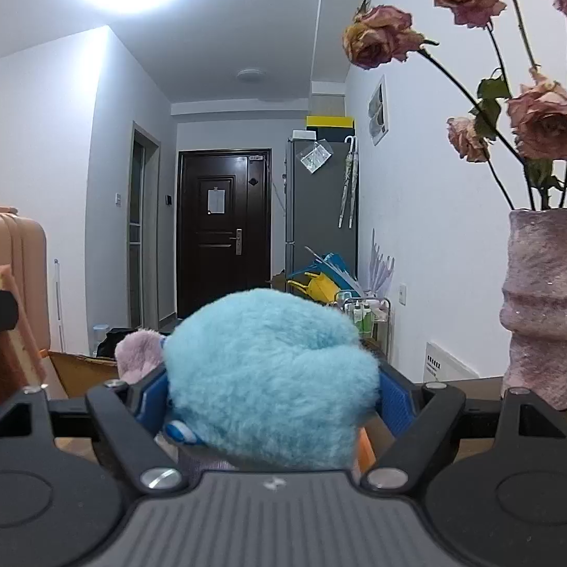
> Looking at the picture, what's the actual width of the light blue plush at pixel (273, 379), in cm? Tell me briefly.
The width across the light blue plush at pixel (273, 379) works out to 7.0 centimeters.
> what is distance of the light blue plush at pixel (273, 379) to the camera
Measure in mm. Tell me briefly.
The distance between the lens and the light blue plush at pixel (273, 379) is 110 millimeters.
